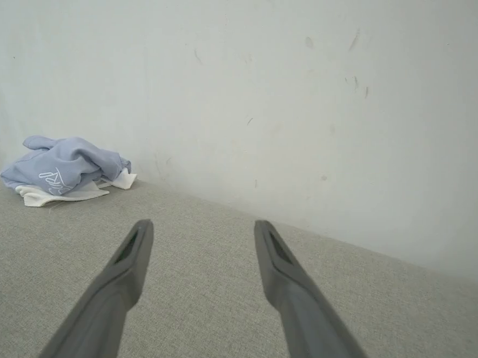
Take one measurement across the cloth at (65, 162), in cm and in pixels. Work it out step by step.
Real span ≈ 9.2 cm
Opposite edges: (64, 194), (67, 138)
Apparent span = √((67 - 64)² + (194 - 138)²) = 56 px
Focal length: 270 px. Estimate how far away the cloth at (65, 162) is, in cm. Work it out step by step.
Distance from the camera = focal length · real span / apparent span = 270 · 9.2 / 56 = 44.4 cm
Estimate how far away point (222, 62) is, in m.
0.477
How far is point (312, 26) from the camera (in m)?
0.384
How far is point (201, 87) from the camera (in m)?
0.519
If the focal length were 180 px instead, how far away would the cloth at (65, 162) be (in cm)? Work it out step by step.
Distance from the camera = focal length · real span / apparent span = 180 · 9.2 / 56 = 29.6 cm
